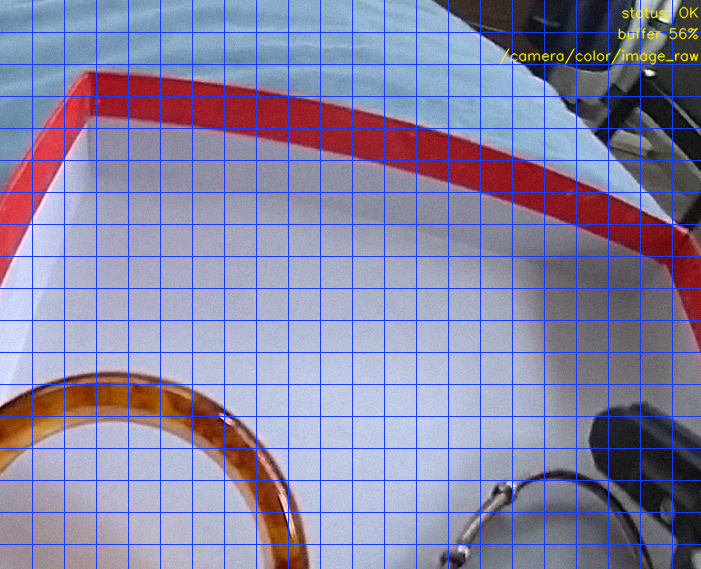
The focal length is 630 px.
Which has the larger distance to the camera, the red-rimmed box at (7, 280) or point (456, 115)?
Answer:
Point (456, 115)
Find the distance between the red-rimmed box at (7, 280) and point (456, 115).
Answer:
21.2 cm
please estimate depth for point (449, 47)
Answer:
36.5 cm
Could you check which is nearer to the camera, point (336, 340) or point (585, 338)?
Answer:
Point (336, 340)
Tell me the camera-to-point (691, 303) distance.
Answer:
18.8 cm
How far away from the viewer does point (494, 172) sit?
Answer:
19.6 cm
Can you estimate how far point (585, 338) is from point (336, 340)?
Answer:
8.6 cm
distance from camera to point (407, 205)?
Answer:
20.1 cm
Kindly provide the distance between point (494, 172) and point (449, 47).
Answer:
20.2 cm
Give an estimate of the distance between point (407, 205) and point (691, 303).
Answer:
10.0 cm
